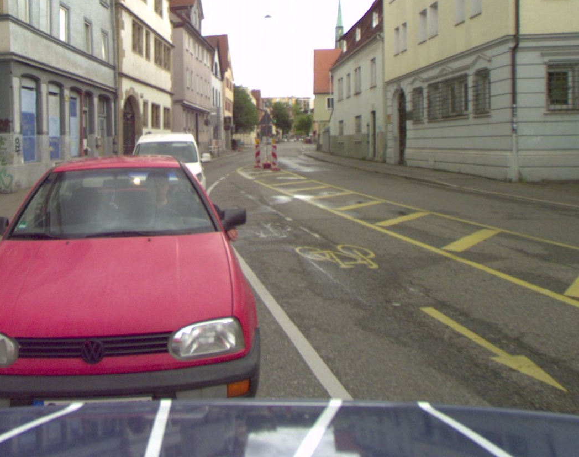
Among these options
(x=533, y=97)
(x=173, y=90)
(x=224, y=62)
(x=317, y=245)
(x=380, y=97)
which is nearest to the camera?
(x=317, y=245)

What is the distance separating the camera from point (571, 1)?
16792mm

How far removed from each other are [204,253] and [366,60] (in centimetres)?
3128

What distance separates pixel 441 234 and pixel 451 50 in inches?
541

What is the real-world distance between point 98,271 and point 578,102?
18.1 metres

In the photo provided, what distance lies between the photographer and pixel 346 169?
2690 centimetres

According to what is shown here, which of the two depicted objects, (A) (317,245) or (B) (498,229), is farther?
(B) (498,229)

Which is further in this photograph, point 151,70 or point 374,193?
point 151,70

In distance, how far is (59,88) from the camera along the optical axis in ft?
51.4

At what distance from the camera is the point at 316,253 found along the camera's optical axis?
7659mm

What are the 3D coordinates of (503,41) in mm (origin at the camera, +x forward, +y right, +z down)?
(17236, 6457, -5988)

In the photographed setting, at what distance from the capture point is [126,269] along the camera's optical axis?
2927 millimetres

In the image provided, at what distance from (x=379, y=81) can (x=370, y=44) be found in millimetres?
2785

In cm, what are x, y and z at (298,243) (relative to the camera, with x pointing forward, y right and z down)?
(830, 4, 21)

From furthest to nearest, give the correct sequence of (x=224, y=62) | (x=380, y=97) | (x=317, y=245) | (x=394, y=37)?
(x=224, y=62) → (x=380, y=97) → (x=394, y=37) → (x=317, y=245)

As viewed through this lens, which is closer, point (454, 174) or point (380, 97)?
point (454, 174)

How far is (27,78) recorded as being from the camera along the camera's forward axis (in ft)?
43.1

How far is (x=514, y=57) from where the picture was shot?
672 inches

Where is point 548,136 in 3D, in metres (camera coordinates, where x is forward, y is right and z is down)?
(17.59, 7.57, -2.99)

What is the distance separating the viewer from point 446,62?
21.2 meters

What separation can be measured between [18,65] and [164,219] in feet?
37.7

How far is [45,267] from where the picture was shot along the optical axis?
2925 millimetres

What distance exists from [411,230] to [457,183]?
378 inches
